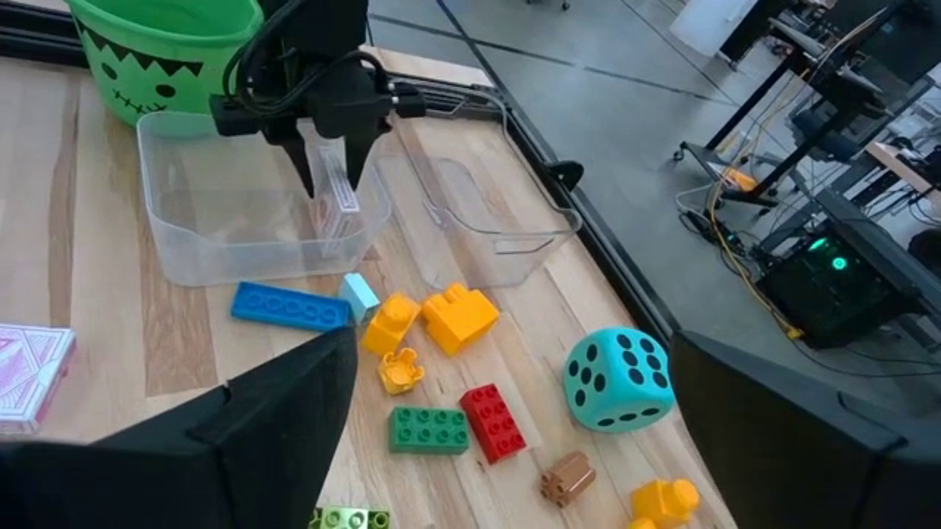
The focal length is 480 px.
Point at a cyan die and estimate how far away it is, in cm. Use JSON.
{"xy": [615, 376], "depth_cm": 44.7}
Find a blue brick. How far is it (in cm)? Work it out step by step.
Position in the image: (266, 303)
Opposite edges: (234, 298), (347, 319)
Size in the image = sqrt((347 - 234)**2 + (319 - 298)**2) = 115 px
Physical size ~ 9.7 cm
Distance from the camera = focal length * physical size / size in the image = 480 * 9.7 / 115 = 40.5 cm
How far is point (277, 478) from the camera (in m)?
0.072
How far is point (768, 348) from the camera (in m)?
2.544
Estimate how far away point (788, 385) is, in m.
0.076
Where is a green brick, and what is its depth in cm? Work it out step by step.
Position in the image: (427, 428)
Opposite edges: (390, 429), (467, 432)
Size in the image = sqrt((467 - 390)**2 + (432 - 429)**2) = 77 px
Physical size ~ 6.5 cm
Distance from the camera = focal length * physical size / size in the image = 480 * 6.5 / 77 = 40.5 cm
